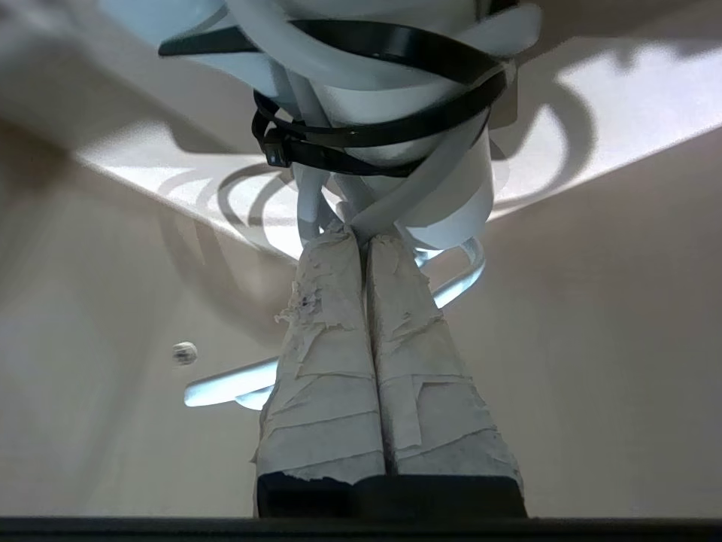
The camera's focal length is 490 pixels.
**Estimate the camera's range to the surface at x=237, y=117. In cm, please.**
14.0

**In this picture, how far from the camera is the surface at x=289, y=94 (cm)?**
9.7

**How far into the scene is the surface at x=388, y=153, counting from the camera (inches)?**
4.1

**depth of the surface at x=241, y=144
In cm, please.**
15.1

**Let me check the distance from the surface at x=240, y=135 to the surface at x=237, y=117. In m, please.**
0.008

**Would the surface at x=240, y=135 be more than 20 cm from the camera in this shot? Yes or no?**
no

